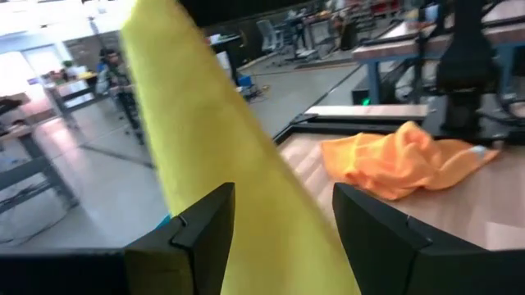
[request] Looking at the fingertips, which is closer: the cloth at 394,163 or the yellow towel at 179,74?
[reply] yellow towel
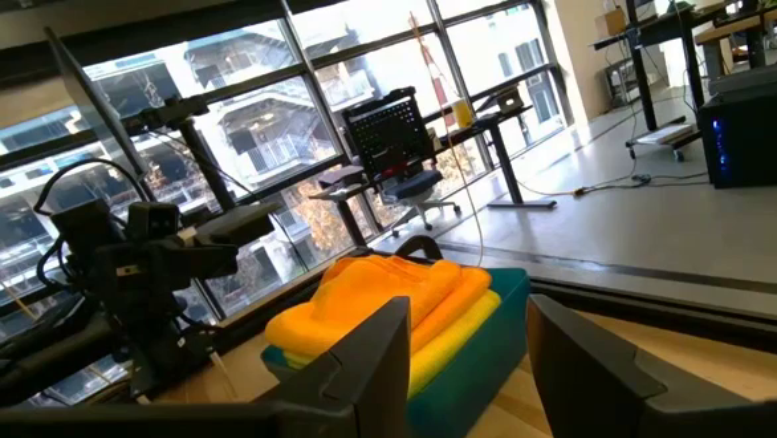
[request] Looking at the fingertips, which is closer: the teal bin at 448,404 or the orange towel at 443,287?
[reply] teal bin
